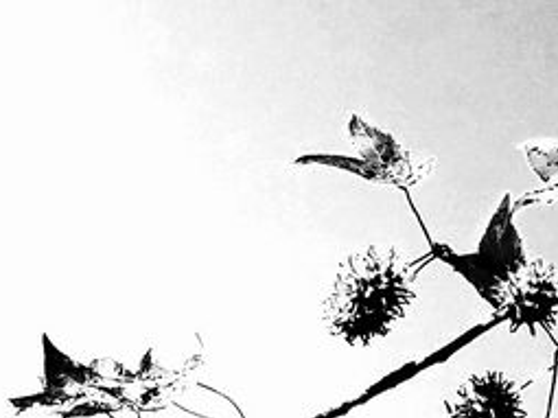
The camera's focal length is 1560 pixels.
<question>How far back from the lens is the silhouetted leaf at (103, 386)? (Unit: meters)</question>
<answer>0.545 m.</answer>
